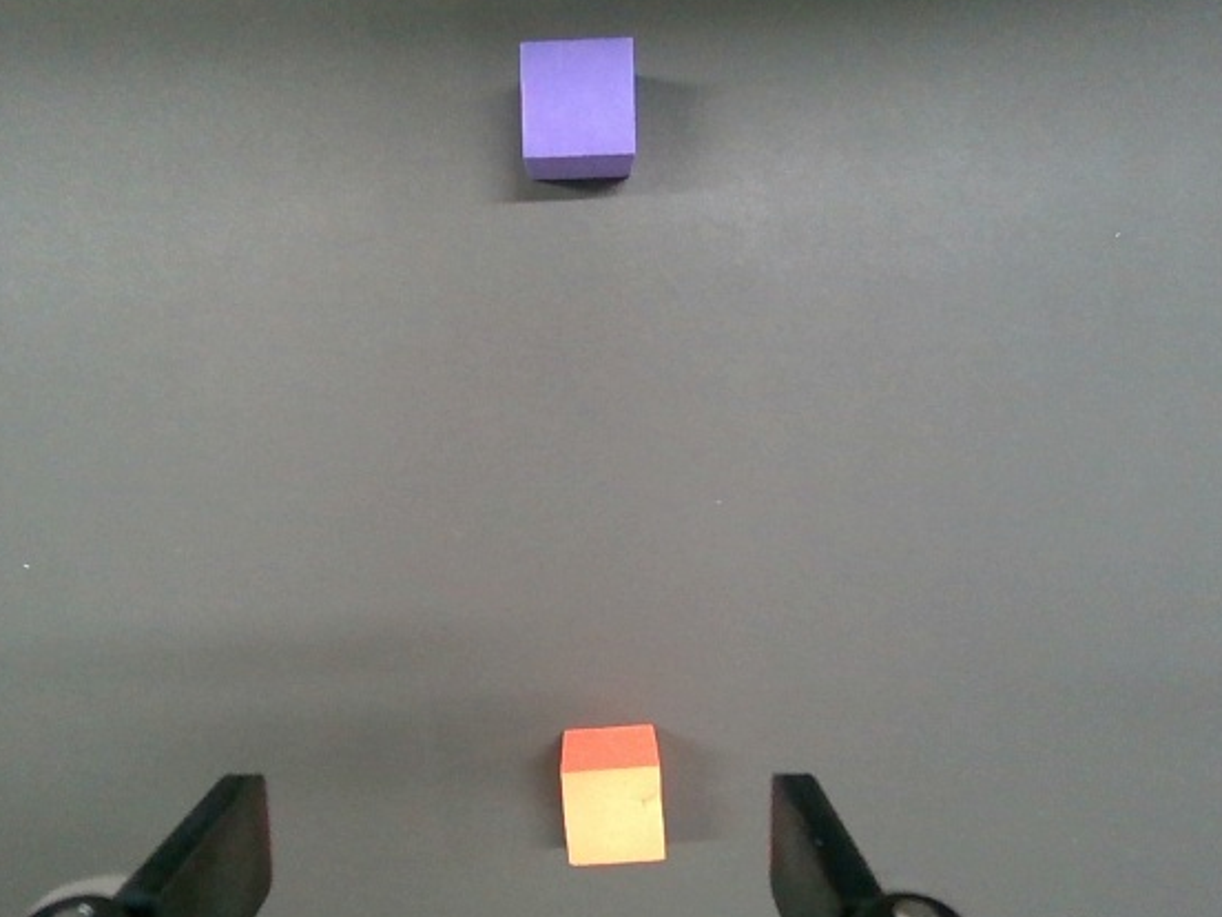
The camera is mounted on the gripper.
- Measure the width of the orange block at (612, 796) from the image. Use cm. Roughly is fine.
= 6
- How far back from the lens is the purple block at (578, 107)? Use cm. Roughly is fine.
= 46
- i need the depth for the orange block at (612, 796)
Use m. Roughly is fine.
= 0.53
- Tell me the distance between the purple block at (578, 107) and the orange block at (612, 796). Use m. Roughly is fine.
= 0.40
